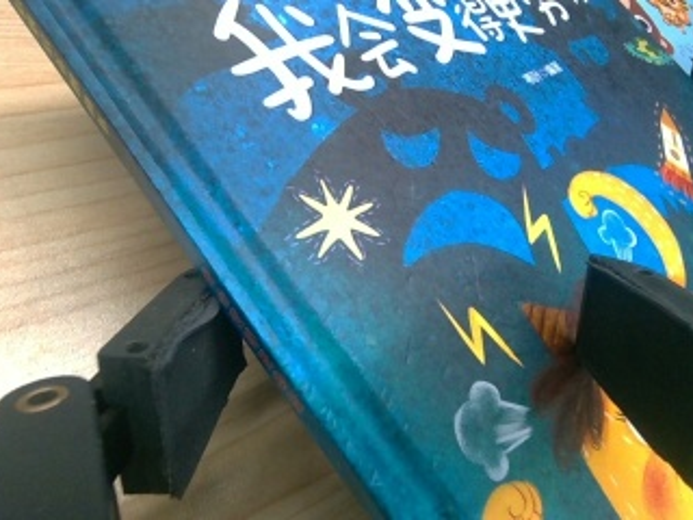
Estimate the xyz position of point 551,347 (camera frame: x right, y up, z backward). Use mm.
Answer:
(40, -17, -90)

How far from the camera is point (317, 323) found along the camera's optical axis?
0.075 metres

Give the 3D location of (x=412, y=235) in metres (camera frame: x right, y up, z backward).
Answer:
(0.013, 0.005, -0.089)

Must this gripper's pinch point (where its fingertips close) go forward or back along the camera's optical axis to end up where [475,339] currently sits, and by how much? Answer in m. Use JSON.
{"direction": "back", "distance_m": 0.028}

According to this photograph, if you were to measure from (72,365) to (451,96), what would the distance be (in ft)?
0.380

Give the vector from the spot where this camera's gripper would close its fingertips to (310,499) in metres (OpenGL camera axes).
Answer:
(-0.023, -0.056, -0.012)

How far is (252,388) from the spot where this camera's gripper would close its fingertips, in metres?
0.051

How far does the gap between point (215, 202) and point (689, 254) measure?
13.9cm

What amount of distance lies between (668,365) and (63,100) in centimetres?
17.2

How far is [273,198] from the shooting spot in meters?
0.082

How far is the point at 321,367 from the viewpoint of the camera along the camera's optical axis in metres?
0.073

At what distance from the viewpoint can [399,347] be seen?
7.9cm

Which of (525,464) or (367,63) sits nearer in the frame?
(525,464)

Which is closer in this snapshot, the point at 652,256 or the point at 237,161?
the point at 237,161

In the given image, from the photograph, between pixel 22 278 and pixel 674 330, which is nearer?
pixel 674 330

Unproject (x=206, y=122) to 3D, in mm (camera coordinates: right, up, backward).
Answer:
(-24, 24, -83)

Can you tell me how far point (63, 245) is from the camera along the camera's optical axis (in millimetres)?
131

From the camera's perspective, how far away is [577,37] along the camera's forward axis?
0.168 metres

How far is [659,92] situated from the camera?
0.175 m

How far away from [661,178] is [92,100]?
0.161 m

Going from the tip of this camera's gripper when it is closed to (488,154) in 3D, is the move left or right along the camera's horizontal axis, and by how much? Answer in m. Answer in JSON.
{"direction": "right", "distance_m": 0.020}

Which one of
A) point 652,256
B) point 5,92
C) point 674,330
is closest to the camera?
point 674,330

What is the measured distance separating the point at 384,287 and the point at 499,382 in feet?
0.088

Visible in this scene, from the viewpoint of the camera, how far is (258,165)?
0.083 metres

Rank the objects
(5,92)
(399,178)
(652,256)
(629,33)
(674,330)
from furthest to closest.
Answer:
(629,33) > (5,92) > (652,256) > (399,178) > (674,330)

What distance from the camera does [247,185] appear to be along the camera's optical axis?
3.19 inches

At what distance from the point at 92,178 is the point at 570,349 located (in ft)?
0.450
